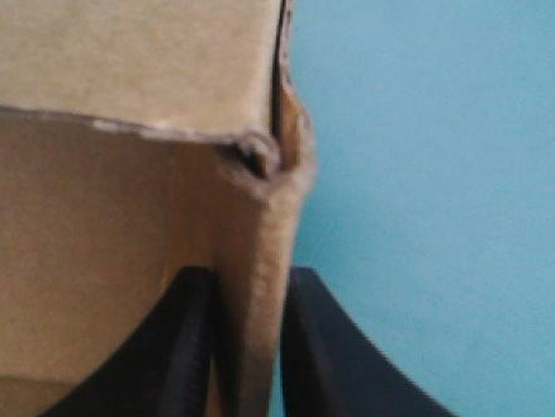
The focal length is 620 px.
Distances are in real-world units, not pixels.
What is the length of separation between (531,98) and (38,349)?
0.685 ft

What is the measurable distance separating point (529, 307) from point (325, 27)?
5.42 inches

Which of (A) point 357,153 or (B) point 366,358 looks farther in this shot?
(A) point 357,153

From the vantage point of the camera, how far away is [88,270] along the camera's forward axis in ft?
0.690

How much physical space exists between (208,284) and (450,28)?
0.182 m

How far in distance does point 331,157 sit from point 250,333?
16.3 centimetres

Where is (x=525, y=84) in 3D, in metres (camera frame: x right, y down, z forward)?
(0.098, -0.050, 0.253)

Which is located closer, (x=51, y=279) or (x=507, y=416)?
(x=51, y=279)

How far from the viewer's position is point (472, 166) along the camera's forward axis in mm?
255

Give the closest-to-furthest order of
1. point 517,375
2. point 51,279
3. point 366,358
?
point 366,358 → point 51,279 → point 517,375

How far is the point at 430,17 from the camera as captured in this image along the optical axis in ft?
0.817

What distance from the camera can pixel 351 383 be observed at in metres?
0.083

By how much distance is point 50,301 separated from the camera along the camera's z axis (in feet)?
0.702

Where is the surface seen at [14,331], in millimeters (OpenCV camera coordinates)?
(-91, 42, 218)

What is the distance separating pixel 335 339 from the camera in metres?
0.094

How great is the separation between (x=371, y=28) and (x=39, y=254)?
0.152 metres

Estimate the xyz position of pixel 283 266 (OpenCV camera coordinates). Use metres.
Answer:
(0.001, 0.008, 0.091)

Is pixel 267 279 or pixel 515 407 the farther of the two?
pixel 515 407

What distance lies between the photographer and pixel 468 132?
25.4cm

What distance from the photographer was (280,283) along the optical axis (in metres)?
0.093

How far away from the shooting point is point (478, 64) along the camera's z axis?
251 mm

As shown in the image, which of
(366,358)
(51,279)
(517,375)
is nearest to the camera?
(366,358)
